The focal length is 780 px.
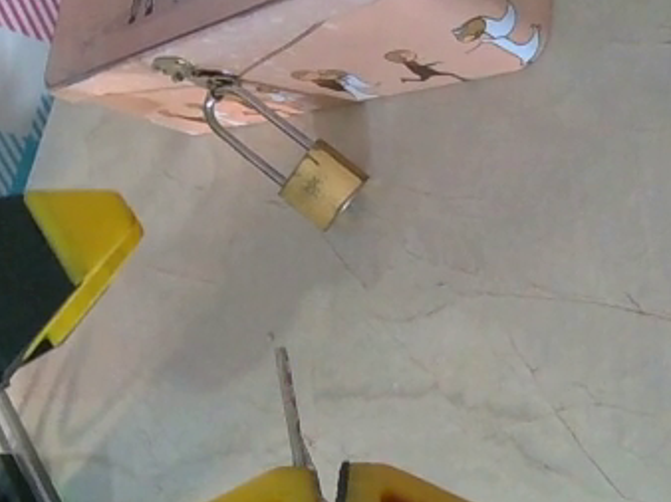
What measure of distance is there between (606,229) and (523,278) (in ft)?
0.106

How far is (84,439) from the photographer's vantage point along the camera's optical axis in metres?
0.472

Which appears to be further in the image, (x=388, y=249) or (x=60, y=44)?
(x=60, y=44)

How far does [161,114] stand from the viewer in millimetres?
395

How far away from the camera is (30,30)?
67.6 centimetres

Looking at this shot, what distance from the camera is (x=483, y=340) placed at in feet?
0.862

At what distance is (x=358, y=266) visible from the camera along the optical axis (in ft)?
1.036

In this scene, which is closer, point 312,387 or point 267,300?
point 312,387

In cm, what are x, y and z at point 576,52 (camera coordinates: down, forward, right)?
(-6.5, 25.5, 7.9)

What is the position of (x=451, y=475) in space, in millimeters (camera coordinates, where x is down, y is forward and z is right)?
(74, 263, 39)

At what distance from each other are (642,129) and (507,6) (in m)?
0.058

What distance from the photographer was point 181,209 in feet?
1.423

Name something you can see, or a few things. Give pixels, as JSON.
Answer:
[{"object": "key", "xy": [292, 425]}]

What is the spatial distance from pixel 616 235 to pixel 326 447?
0.143m

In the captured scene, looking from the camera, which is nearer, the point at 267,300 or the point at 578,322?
the point at 578,322

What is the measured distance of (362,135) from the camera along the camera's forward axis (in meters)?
0.328

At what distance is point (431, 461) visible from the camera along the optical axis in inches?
10.63

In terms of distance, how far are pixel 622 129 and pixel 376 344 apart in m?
0.120
